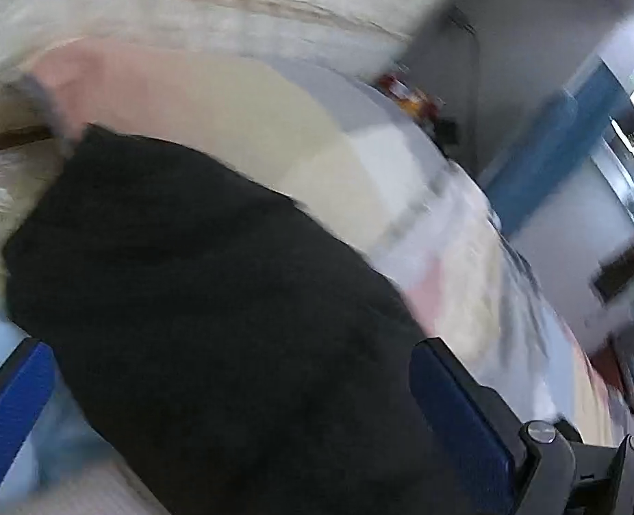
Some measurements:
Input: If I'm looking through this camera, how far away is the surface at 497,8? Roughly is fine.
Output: 1055mm.
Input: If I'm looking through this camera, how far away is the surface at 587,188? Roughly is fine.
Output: 1853mm.
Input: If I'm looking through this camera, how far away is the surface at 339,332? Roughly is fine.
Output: 199mm.
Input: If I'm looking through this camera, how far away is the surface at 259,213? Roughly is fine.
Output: 220mm.
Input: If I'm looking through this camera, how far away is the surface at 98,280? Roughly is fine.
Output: 176mm.
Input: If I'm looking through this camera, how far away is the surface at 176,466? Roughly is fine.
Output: 152mm.
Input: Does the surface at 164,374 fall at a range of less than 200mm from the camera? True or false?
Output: True
